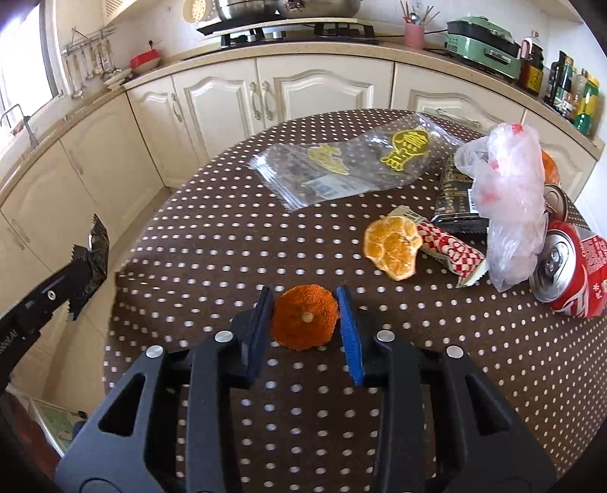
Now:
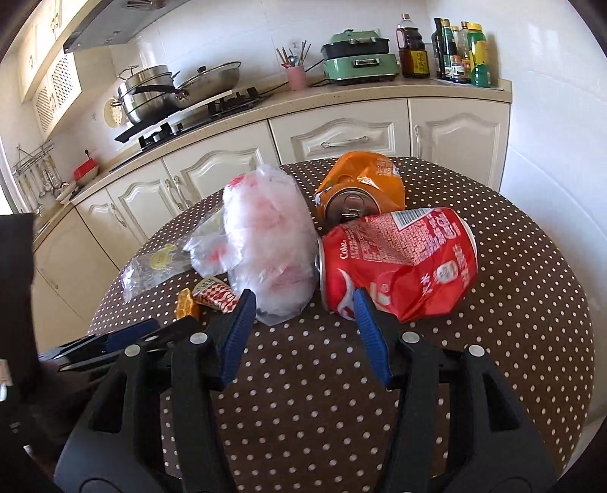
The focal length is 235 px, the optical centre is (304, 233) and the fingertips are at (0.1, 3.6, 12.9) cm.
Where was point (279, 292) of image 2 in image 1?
[529, 261]
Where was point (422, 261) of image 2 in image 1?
[592, 272]
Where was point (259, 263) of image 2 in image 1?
[530, 225]
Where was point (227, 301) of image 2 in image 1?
[459, 251]
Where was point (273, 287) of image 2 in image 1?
[531, 254]
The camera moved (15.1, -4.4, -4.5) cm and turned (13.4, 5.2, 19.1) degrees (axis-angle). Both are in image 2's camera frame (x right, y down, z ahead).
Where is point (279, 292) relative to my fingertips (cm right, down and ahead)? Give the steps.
In image 1: (529, 261)
Lens distortion: too large to triangulate
Depth by eye ≈ 15.0 cm
Right of the camera = (x - centre x) * depth / focal length = (279 - 304) * 15.0 / 235 = -1.6 cm
Down from the camera = (y - centre y) * depth / focal length = (292 - 233) * 15.0 / 235 = 3.8 cm
Offset = (right, down, depth) - fingertips = (-1.6, 3.8, 15.0) - (0.1, 3.6, 12.9) = (-1.7, 0.2, 2.1) cm
Between the fingers? no
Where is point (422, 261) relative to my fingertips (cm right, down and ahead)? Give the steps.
In image 1: (592, 272)
Lens distortion: too large to triangulate
Depth by eye ≈ 12.4 cm
Right of the camera ≈ 6.8 cm
Down from the camera ≈ 1.6 cm
Offset = (right, down, depth) - fingertips = (6.8, 1.6, 12.4) - (0.1, 3.6, 12.9) = (6.7, -2.0, -0.5) cm
Between the fingers? no
